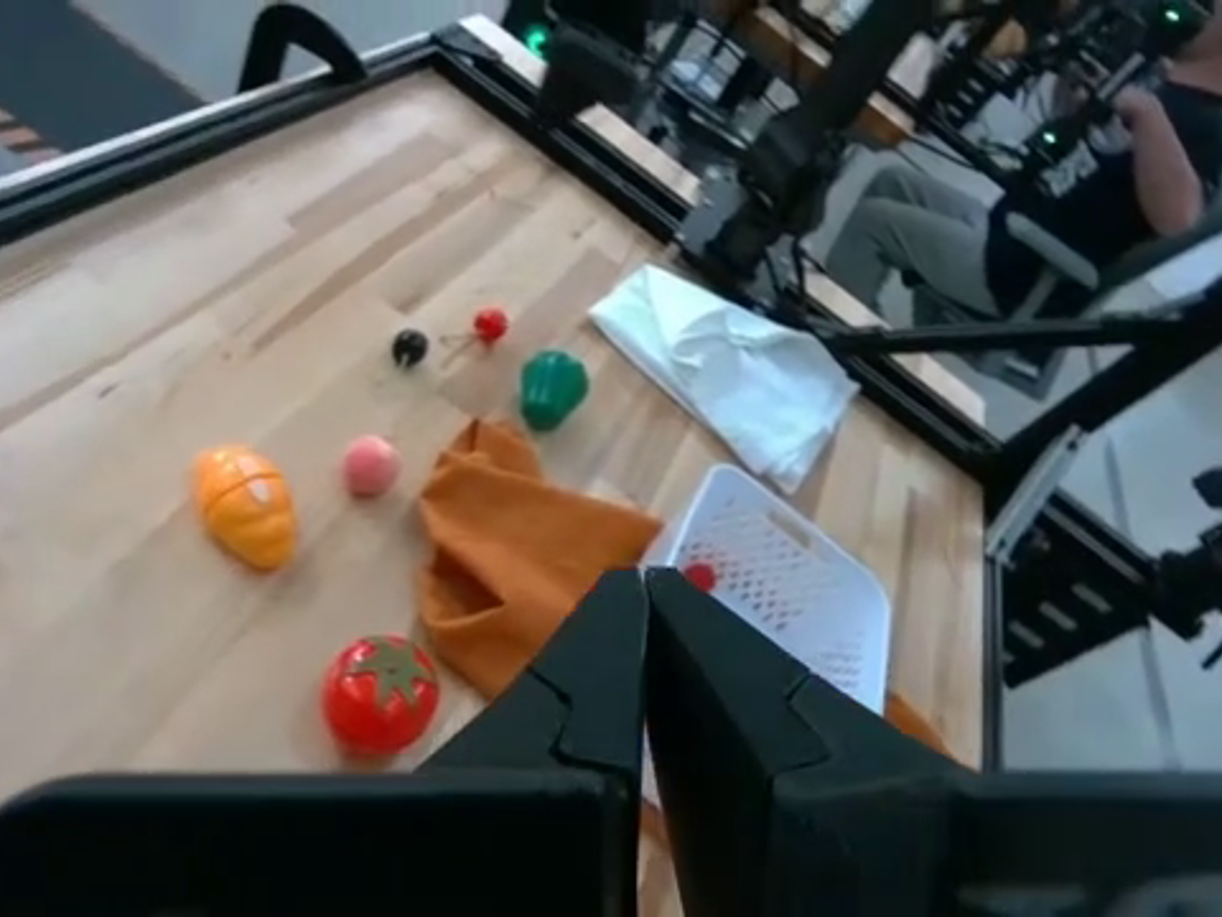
Q1. So to get the red cherry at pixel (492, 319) to the red tomato at pixel (380, 691), are we moving it closer to the camera or farther from the camera?
A1. closer

Q2. To reach the red tomato at pixel (380, 691) in this image, which way should the green pepper go vertically?
A2. down

Q3. If the green pepper were pushed to the red tomato at pixel (380, 691), would it move closer to the viewer or farther from the viewer?
A3. closer

Q4. Do you think the red tomato at pixel (380, 691) is too wide for the gripper fingers if they open to 87 millimetres?
A4. no

Q5. With the gripper fingers opening to 34 millimetres, is the green pepper narrow enough to fit between them?
A5. no

Q6. answer left or right: which way must the red tomato at pixel (380, 691) move to be horizontally centred in the image?
A6. right

Q7. For moving the red tomato at pixel (380, 691) to the red cherry, state the direction in the image: up or down.
A7. up

